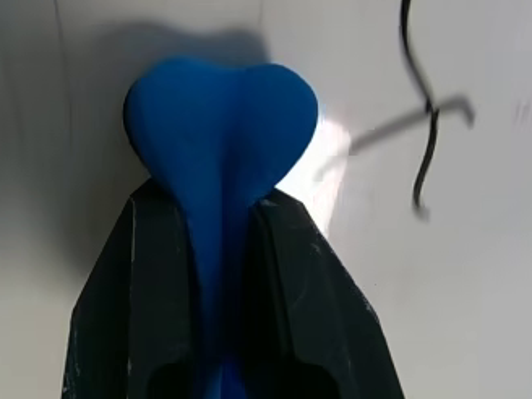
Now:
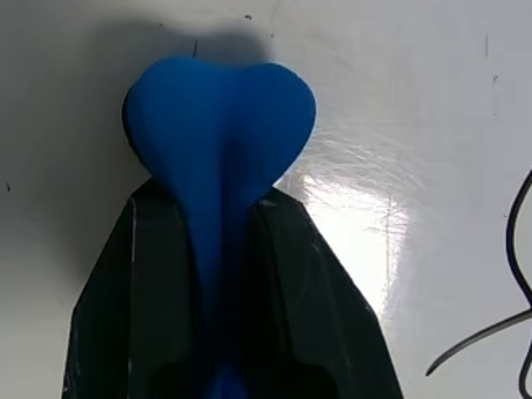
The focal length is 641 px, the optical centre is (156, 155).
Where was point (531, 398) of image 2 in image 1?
[424, 209]
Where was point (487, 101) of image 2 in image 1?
out of view
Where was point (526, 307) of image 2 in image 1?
[420, 101]
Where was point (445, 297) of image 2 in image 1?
[327, 92]
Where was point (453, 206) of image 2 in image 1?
out of view
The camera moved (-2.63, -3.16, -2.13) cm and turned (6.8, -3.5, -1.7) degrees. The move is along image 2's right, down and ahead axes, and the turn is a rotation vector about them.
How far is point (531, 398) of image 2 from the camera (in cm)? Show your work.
Same point in image 1: (424, 209)
Lens distortion: small
Without the rotation = (424, 209) rotated by (-6.8, 3.5, 1.7) degrees = (474, 298)
Shift in y = 298 - 398 = -100 px
Pixels from centre = 298 - 155 = 143 px
Depth = (focal length · move down - pixels from centre · move ahead) / shift = (641 · (-3.16) - 143 · (-2.13)) / (-100) = (-2025.56 - (-304.59)) / (-100) = -1720.97 / (-100) = 17.2 cm
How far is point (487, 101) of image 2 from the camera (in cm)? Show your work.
Same point in image 1: out of view, so can't triangulate
Depth ≈ 14.4 cm
